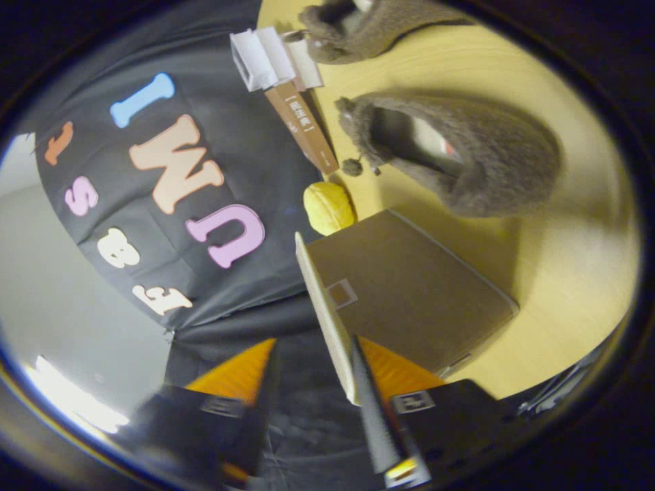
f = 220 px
Query: camera to pixel (325, 129) distance pls
Roughly is fine.
Result: 473 millimetres
Query: How distant is pixel (299, 363) from pixel (284, 290)? Roughly is fine.
Result: 548 millimetres
Query: between pixel (284, 290) and pixel (303, 164) which is further from camera
Result: Pixel (284, 290)
Query: Need to know if pixel (183, 273) is further from the camera than pixel (299, 363). (yes/no)
Result: Yes
Query: Which is at less depth: pixel (406, 314) or pixel (346, 204)?
Result: Pixel (406, 314)
